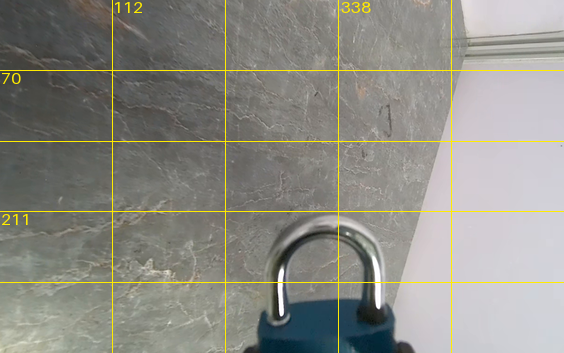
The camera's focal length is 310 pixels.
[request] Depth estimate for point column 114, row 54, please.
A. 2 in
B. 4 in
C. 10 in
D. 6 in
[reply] D. 6 in
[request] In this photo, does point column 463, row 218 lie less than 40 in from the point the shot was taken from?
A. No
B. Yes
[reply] B. Yes
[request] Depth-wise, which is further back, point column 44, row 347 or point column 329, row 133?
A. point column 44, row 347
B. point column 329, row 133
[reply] B. point column 329, row 133
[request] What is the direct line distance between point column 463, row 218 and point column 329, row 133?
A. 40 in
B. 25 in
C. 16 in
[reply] C. 16 in
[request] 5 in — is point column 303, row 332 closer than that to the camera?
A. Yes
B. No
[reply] A. Yes
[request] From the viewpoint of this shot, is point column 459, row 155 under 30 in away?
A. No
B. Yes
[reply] B. Yes
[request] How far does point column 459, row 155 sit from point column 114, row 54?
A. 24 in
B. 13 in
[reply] A. 24 in
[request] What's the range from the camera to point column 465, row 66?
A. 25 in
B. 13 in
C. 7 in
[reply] A. 25 in
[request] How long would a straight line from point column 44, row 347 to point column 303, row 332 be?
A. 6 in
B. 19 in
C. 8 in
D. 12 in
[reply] A. 6 in
